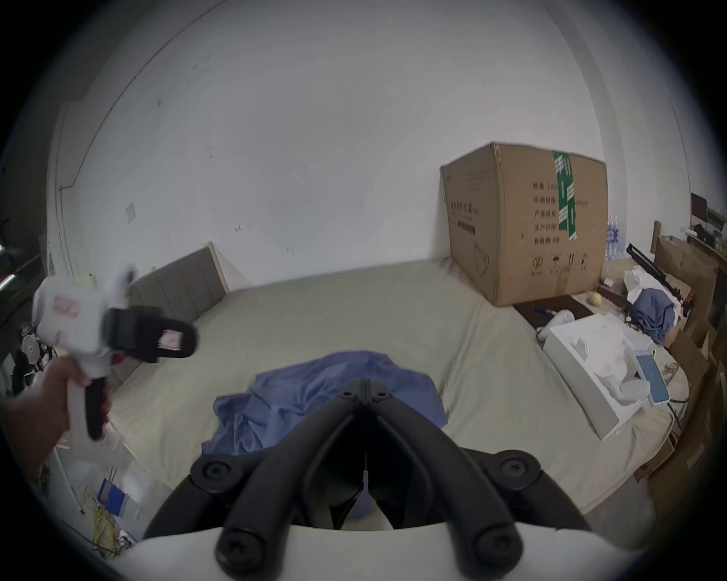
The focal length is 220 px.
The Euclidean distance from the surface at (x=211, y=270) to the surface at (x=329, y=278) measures 0.85 m.
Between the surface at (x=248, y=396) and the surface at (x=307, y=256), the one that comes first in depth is the surface at (x=248, y=396).
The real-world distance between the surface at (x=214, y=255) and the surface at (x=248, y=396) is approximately 1.23 m.
